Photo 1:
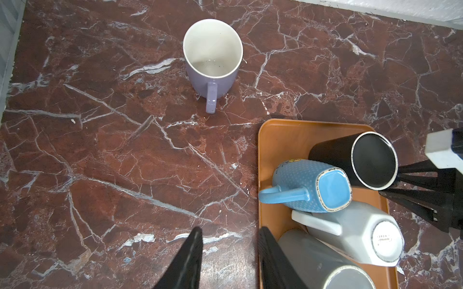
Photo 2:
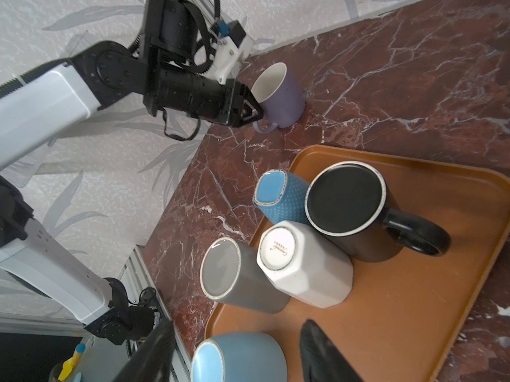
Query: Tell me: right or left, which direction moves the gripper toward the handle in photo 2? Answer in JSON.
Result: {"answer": "right"}
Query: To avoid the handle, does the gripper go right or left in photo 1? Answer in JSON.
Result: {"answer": "left"}
